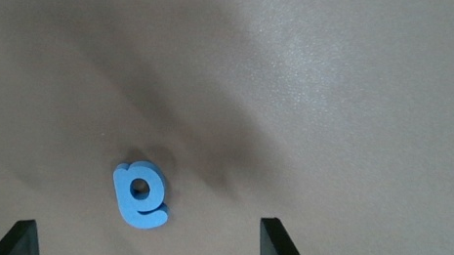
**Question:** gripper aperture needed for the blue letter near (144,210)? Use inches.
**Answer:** about 0.9 in

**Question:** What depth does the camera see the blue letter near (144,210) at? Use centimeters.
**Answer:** about 18.3 cm

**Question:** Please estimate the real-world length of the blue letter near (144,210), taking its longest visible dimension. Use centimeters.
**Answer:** about 3.4 cm

